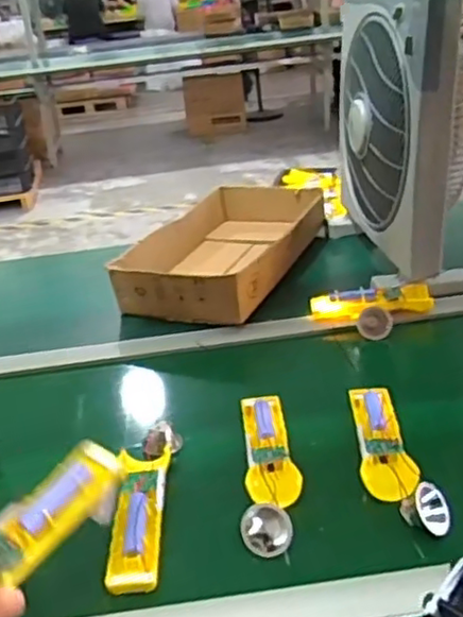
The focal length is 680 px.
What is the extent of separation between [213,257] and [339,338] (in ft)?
1.010

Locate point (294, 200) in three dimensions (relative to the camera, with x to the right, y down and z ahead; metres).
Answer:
(0.117, -0.201, 1.256)

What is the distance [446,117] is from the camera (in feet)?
2.799

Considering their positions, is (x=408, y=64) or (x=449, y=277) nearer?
(x=408, y=64)

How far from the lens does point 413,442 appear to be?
3.651 ft

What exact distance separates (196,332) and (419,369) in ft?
1.105

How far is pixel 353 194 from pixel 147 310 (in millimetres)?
396

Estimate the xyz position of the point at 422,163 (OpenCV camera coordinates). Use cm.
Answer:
(24.7, -18.9, 88.2)

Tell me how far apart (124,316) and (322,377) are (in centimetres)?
33.9

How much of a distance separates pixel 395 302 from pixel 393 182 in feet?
0.550

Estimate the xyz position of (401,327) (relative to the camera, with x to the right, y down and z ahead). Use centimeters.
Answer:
(24.7, 2.6, 100.5)

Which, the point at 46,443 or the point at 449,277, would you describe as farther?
the point at 449,277

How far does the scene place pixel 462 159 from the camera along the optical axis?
929 mm

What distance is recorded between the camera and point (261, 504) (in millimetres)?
647

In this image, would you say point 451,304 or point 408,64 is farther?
point 451,304

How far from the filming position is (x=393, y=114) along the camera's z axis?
0.914 metres

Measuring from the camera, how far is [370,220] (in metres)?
1.076

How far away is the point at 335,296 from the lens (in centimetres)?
96.4

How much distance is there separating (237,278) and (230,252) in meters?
0.256

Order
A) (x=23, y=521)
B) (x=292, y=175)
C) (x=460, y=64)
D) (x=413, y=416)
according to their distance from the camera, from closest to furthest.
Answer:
(x=23, y=521) < (x=460, y=64) < (x=413, y=416) < (x=292, y=175)

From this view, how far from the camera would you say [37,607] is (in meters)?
0.592

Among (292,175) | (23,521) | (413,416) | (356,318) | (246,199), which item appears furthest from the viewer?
(292,175)

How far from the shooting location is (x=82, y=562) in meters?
0.615
